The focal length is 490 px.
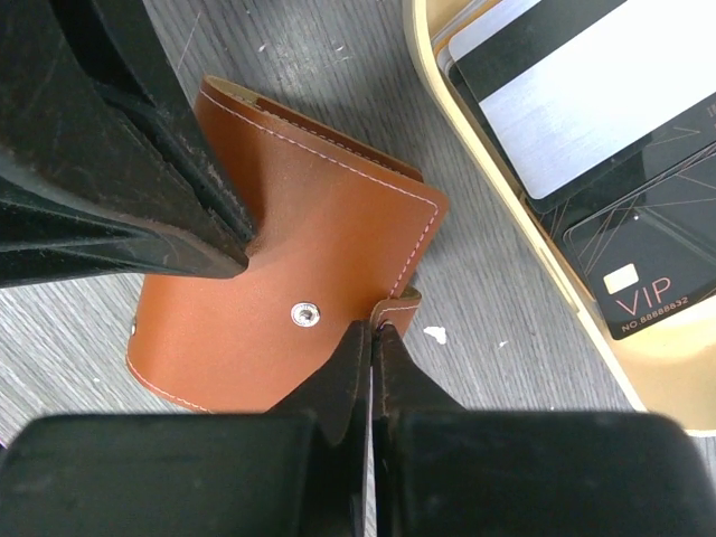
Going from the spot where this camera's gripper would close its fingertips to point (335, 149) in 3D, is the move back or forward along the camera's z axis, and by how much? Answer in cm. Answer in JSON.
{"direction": "back", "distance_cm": 2.0}

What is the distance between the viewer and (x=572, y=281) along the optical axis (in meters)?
0.165

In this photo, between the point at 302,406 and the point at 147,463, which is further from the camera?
the point at 302,406

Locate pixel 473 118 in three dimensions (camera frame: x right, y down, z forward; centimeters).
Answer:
(3.2, -4.2, 13.3)

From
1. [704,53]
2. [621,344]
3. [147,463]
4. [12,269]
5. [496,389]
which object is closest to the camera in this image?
[147,463]

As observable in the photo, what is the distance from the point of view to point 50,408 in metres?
0.202

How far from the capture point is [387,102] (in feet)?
0.485

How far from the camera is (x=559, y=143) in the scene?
0.136 m

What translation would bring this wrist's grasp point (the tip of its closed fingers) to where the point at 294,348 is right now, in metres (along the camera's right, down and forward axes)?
(-0.024, 0.005, 0.005)

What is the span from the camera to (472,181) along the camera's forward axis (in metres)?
0.160

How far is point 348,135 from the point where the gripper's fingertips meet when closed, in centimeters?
6.2

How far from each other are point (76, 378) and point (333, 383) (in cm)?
14.8

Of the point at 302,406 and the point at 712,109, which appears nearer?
the point at 302,406

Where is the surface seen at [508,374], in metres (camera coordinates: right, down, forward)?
(0.063, 0.044, 0.197)

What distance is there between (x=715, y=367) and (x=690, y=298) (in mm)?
31

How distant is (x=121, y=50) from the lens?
0.074m

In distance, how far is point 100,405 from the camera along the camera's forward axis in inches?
7.94

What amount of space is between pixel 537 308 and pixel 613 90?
8.3cm

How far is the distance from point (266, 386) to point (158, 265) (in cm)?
5.8

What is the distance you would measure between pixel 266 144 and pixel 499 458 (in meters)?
0.112

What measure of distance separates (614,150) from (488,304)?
0.230 ft

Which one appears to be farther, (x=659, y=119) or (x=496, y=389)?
(x=496, y=389)

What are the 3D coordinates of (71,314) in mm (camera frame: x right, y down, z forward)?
(-105, 17, 181)

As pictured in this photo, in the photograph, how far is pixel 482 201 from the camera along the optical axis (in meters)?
0.163

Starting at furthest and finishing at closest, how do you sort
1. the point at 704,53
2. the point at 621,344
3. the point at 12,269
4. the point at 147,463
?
1. the point at 621,344
2. the point at 704,53
3. the point at 12,269
4. the point at 147,463

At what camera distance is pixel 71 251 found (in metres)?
0.111

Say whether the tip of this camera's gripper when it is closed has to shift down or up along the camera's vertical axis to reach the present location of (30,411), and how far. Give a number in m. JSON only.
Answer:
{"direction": "down", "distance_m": 0.039}
